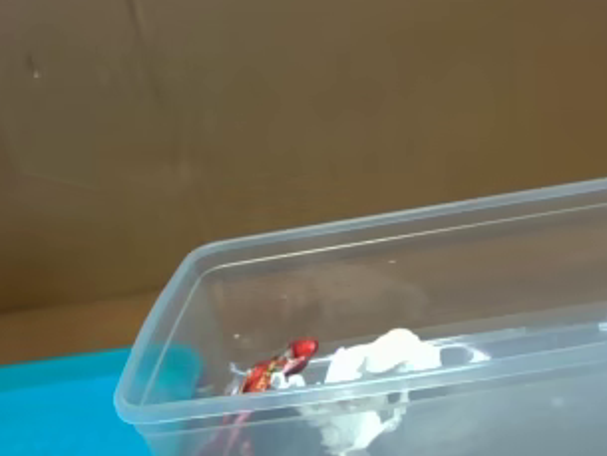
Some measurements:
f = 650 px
does the point at (150, 136) sit further than 30 cm away from the lens
Answer:
yes
What is the direct line distance between the point at (337, 253) and the point at (351, 339)?
Answer:
6.8 cm
In this image, which is closer: the point at (337, 253) or the point at (538, 116)?
Answer:
the point at (337, 253)
Give me the range from the camera to the point at (335, 249).
Answer:
43.8 cm
Could you tell me how far apart the point at (170, 90) and the point at (150, 136) really are?
Answer:
4.7 cm
Please give distance of the point at (126, 303) from the point at (538, 116).
Answer:
43.1 cm
Estimate the camera's range to the point at (170, 90).
Answer:
58.9 cm
